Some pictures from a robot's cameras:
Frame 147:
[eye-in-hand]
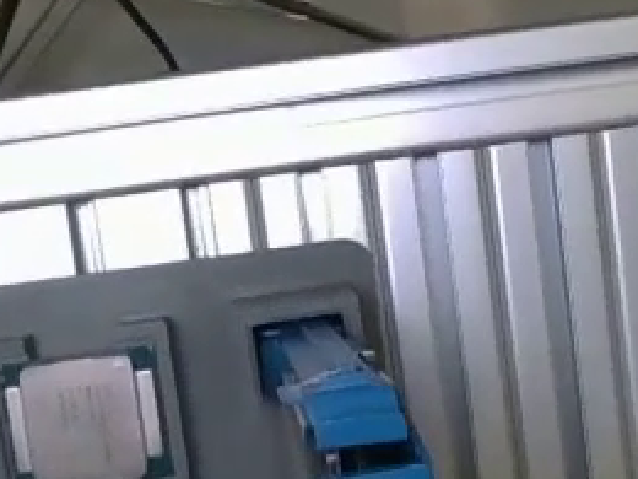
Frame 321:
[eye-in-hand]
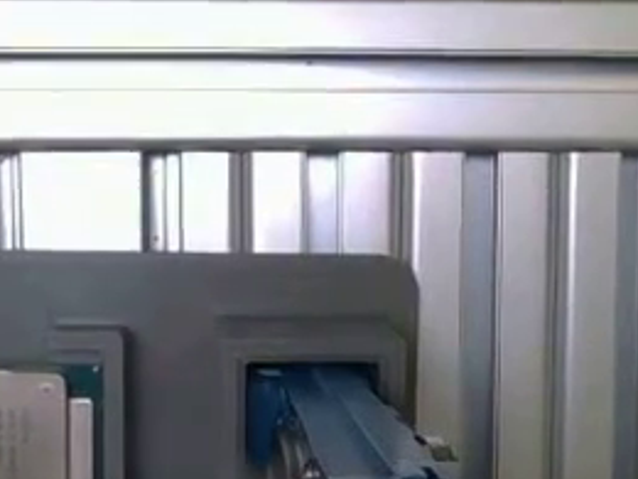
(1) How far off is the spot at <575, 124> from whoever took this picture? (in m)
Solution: 0.252
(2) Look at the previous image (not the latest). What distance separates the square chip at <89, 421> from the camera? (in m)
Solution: 0.315
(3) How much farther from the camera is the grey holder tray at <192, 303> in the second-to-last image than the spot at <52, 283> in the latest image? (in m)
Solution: 0.094
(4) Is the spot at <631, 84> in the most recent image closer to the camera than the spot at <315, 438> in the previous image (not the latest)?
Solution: Nope
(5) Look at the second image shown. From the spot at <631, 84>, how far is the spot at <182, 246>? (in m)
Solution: 0.122
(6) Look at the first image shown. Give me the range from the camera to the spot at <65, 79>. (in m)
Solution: 1.097
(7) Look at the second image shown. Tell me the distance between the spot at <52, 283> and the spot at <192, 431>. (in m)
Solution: 0.049
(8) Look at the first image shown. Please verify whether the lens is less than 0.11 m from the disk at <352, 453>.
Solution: Nope
